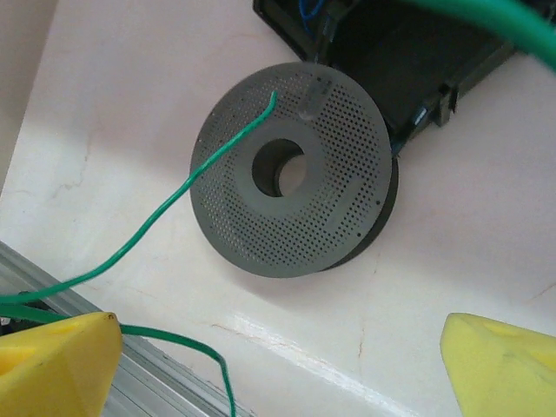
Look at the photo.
distance from camera to the black tray located at (408, 53)?
Answer:
33.6 centimetres, roughly.
I need the actual distance from the grey perforated spool located at (291, 169) to the black tray located at (408, 53), not the on-screen one.
Answer:
Around 16.5 centimetres, point to point.
How far does the grey perforated spool located at (291, 169) lie from the point of view of this shot?
Answer:
Roughly 37.9 centimetres from the viewpoint.
Who is nearer to the camera, the spot at pixel (287, 49) or the spot at pixel (522, 398)?
Answer:
The spot at pixel (522, 398) is nearer.
What's the depth of the spot at pixel (504, 264) in this frame?
Answer:
Estimated at 28.8 centimetres.
What's the range from the camera to the spot at pixel (331, 394)?
Answer:
33.7 centimetres or so.
